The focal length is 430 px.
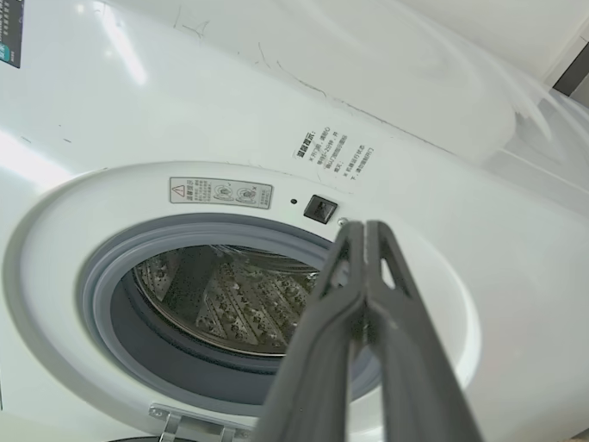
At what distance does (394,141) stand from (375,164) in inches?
0.86

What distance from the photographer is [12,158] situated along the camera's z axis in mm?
339

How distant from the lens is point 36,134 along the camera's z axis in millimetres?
321

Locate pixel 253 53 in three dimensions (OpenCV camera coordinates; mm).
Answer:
(-25, -105, 270)

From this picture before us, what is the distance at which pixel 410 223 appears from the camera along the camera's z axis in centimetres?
32.3

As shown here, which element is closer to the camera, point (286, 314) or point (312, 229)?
point (312, 229)

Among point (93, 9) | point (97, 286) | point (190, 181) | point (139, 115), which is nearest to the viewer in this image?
point (93, 9)

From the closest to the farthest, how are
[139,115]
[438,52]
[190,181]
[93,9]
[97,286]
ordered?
[93,9]
[139,115]
[190,181]
[97,286]
[438,52]

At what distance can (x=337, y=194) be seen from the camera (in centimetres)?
33.8

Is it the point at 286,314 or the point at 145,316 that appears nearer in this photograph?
the point at 145,316

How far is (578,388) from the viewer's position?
17.47 inches

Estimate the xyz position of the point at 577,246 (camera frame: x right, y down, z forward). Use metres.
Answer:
(0.230, 0.022, 0.318)

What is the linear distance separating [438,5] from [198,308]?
2.317 ft

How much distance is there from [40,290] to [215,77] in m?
0.32

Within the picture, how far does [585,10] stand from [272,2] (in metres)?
0.68

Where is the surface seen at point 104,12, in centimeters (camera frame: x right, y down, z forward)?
(-10.9, -12.1, 25.8)

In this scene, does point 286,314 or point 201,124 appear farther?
point 286,314

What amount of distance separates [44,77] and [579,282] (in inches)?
17.21

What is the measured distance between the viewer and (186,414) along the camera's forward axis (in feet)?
1.96

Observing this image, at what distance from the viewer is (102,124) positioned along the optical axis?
0.31 meters

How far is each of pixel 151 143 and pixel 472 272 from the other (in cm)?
27.0

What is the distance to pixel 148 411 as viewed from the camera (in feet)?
1.98

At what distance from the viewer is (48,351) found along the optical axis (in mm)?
533
